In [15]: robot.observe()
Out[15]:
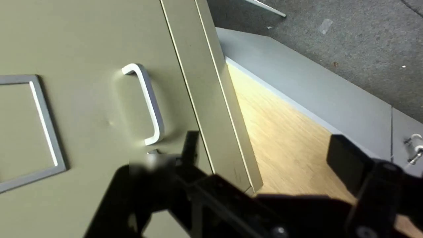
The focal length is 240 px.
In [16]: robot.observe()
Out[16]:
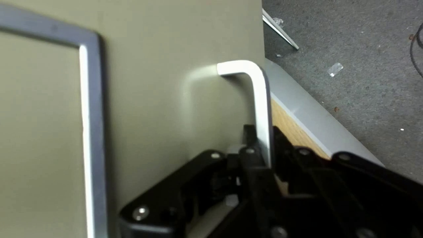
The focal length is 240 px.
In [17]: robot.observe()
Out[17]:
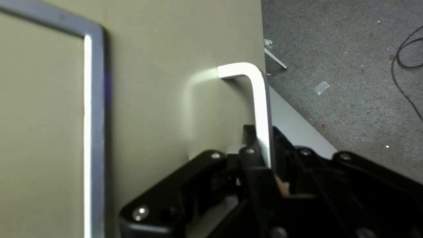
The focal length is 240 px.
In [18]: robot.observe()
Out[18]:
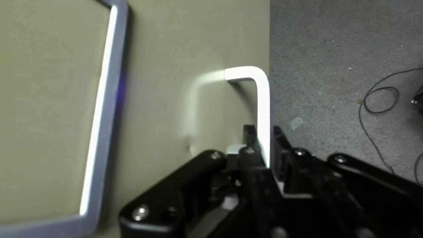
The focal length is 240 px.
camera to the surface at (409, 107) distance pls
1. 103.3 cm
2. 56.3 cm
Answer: 1. 103.3 cm
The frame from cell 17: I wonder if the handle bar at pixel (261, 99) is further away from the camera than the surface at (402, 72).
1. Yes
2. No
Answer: 2. No
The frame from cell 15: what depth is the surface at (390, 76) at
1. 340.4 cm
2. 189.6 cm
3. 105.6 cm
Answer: 3. 105.6 cm
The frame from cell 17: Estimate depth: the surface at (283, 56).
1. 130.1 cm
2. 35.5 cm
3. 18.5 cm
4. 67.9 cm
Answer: 1. 130.1 cm
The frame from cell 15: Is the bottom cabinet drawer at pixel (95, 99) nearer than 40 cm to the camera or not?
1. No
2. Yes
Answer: 2. Yes
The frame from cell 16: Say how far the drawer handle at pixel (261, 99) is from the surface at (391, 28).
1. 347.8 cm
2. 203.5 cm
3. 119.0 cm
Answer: 3. 119.0 cm
